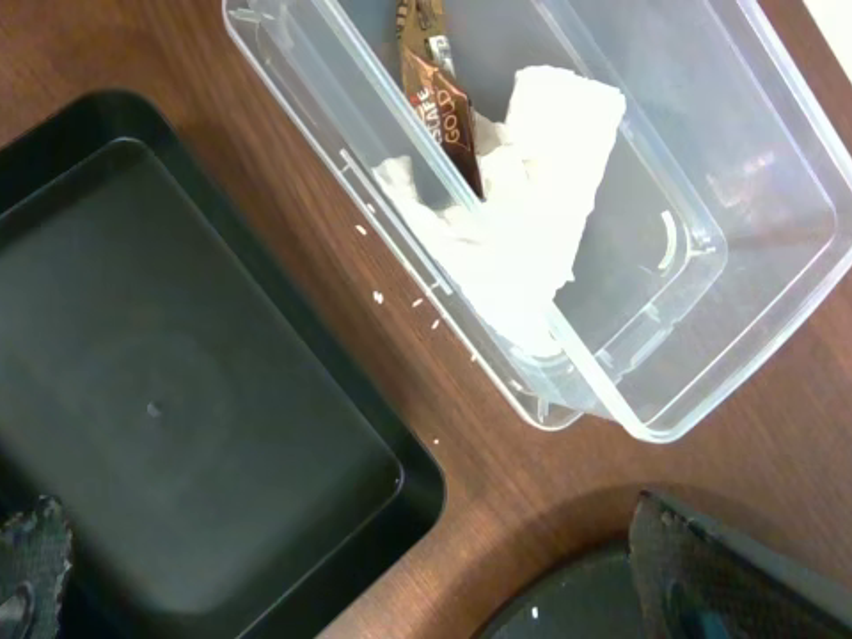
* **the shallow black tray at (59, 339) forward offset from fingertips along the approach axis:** 0.192 m
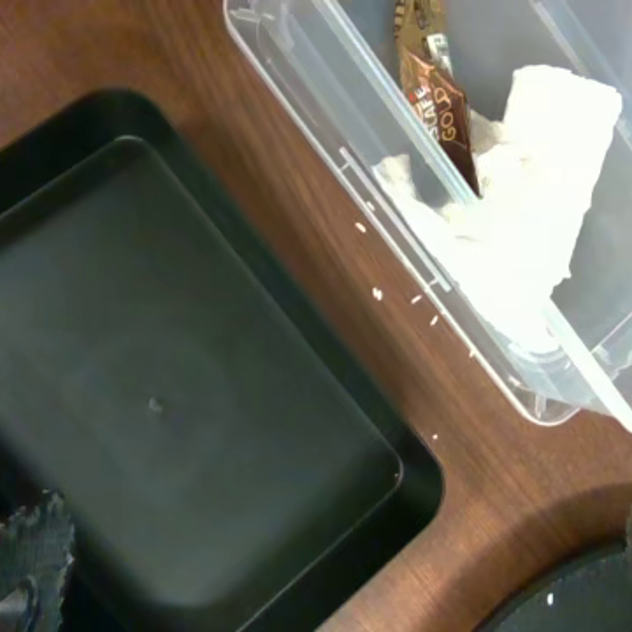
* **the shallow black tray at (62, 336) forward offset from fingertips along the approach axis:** 0.192 m
